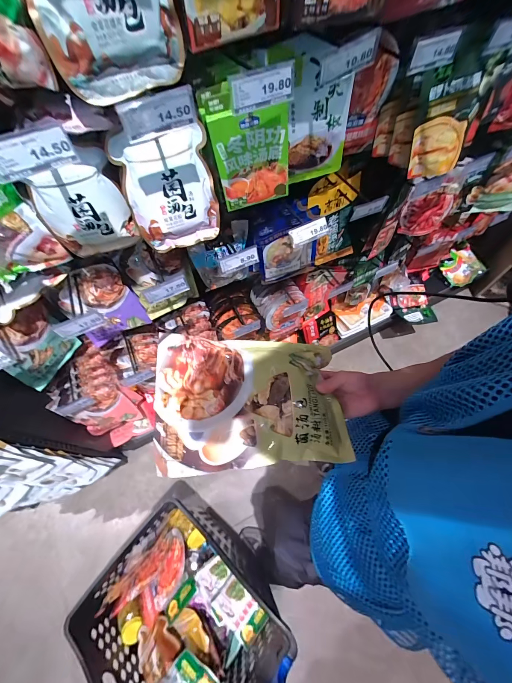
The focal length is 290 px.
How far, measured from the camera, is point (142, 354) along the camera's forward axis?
1.057 m

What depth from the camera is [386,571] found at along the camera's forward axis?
377mm

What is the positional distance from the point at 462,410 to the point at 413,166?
2.499 feet

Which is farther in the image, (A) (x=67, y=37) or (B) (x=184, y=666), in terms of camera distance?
(B) (x=184, y=666)

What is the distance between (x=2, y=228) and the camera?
21.21 inches

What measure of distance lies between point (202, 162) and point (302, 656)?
5.317 ft

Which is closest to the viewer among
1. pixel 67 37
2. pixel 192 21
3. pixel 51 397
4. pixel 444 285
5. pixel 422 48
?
pixel 67 37

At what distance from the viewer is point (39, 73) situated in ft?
1.201

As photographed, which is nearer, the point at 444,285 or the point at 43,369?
the point at 43,369

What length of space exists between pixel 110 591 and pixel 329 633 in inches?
35.41

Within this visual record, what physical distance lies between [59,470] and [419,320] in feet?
5.320

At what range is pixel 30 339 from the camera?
2.596ft

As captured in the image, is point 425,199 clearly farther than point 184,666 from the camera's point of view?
Yes

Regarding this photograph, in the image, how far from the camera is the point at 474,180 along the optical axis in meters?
1.082

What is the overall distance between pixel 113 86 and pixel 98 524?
1.515 metres

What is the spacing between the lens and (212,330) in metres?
1.089

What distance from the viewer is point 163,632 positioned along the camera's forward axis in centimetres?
78.0

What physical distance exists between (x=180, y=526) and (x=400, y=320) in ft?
4.540

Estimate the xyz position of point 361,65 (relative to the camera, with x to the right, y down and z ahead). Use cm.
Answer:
(18.0, -47.2, 49.6)

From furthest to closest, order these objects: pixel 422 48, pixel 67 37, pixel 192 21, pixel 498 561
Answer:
pixel 422 48
pixel 192 21
pixel 67 37
pixel 498 561

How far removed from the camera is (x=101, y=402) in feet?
3.251

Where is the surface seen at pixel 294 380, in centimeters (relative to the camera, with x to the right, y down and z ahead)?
(5.6, 5.7, 42.0)

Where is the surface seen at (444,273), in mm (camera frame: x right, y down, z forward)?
(1072, -385, 1646)
